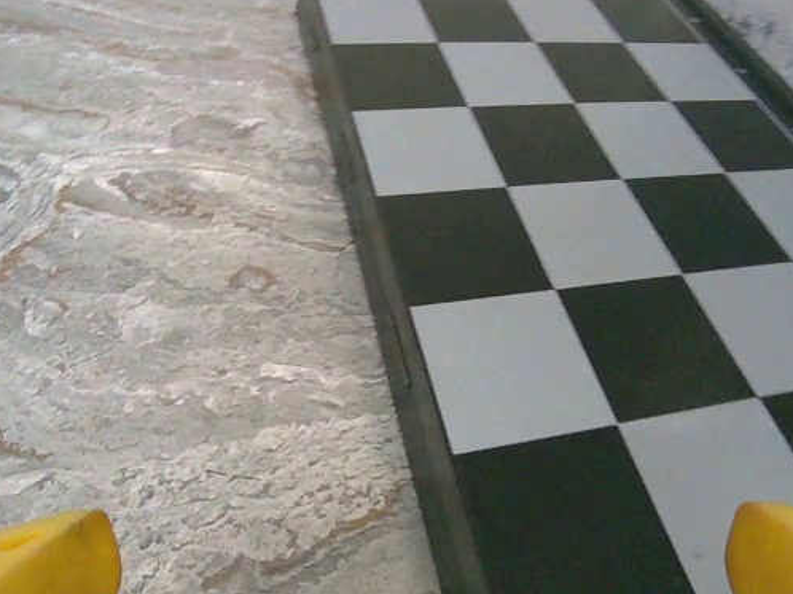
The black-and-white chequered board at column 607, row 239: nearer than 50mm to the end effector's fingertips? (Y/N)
N
